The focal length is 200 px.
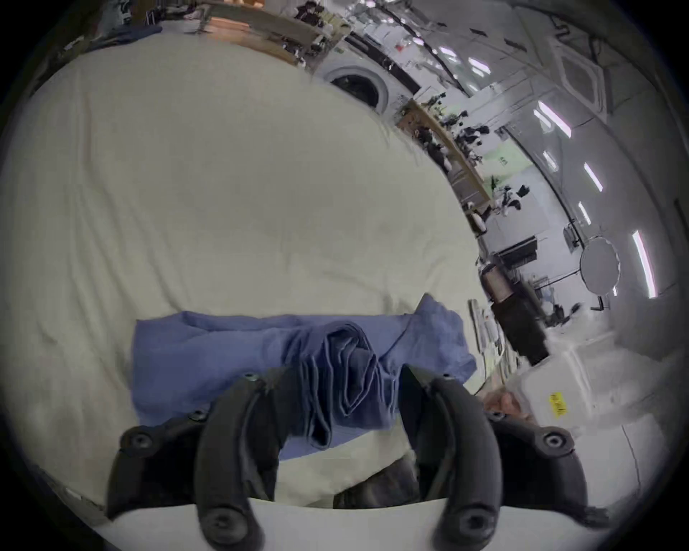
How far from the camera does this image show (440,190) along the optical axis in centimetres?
80.1

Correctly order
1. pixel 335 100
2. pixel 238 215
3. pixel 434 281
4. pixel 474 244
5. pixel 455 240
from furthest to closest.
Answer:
pixel 474 244 → pixel 455 240 → pixel 335 100 → pixel 434 281 → pixel 238 215

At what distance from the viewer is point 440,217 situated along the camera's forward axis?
62.2cm

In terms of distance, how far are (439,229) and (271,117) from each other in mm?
527

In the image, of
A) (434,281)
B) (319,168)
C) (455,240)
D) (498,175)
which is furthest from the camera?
(498,175)

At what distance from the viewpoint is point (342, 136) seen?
0.41 m

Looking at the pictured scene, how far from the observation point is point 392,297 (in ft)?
1.01

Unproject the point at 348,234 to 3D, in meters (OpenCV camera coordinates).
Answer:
(0.005, -0.060, 0.292)

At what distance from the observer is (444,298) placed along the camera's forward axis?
0.43m

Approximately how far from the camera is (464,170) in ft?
4.87

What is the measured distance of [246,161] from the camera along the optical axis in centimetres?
21.8

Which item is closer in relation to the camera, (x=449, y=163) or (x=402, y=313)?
(x=402, y=313)

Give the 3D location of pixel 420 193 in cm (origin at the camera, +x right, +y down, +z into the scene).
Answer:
(23.6, -25.6, 57.5)

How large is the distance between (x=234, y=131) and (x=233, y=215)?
15.5 cm

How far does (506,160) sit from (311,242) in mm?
5651

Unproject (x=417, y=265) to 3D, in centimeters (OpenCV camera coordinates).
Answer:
(14.5, -2.0, 39.4)

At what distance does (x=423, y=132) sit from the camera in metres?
4.06

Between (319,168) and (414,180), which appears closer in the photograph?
(319,168)

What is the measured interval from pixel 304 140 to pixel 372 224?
0.20 metres

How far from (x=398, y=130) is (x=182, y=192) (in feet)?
3.23

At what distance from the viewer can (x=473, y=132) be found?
2873 mm

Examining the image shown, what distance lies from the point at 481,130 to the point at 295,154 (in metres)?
4.70

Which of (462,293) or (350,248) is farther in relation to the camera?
(462,293)
